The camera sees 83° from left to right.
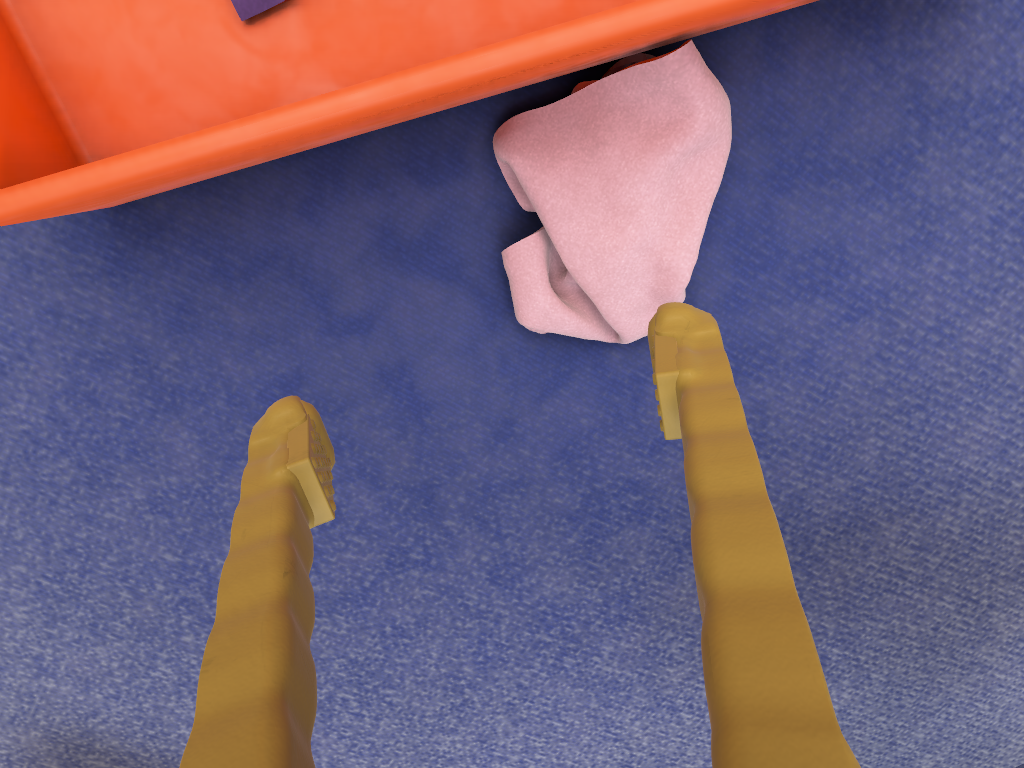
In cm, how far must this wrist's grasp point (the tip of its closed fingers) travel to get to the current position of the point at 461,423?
31.9

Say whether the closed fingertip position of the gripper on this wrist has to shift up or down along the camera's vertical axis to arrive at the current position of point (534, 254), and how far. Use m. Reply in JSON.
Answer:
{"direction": "up", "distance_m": 0.092}

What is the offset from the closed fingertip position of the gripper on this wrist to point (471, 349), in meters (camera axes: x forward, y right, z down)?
(0.291, -0.025, -0.028)

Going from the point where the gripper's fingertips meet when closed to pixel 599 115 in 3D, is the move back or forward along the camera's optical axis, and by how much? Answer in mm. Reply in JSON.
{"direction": "forward", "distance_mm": 198}

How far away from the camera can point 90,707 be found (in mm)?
583

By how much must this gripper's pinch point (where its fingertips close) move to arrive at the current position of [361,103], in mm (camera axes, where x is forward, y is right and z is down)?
(95, -62, -130)

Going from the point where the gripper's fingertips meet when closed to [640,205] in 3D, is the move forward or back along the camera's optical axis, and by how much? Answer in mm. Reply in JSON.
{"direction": "forward", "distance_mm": 206}

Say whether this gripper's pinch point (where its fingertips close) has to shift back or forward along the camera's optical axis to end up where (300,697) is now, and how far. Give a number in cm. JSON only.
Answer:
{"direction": "back", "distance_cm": 9.0}

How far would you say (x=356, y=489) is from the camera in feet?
1.66

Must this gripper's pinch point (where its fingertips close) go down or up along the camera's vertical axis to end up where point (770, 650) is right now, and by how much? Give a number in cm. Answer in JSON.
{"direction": "down", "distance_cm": 2.9}

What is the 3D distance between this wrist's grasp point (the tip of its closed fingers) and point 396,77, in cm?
17.5

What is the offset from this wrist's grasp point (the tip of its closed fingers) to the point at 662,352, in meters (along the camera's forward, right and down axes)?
(-0.030, 0.045, -0.009)

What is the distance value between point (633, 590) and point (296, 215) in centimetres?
45.0

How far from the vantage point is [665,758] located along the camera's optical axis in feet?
2.19

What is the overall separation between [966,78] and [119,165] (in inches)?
21.08

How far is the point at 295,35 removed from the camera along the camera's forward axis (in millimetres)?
367

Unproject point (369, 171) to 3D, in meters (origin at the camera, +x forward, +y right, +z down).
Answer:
(0.409, -0.100, -0.150)

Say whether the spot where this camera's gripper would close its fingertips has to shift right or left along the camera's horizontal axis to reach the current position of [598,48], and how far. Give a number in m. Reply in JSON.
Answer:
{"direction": "right", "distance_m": 0.049}

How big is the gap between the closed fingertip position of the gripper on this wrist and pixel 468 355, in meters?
0.29

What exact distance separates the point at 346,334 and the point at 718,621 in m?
0.42
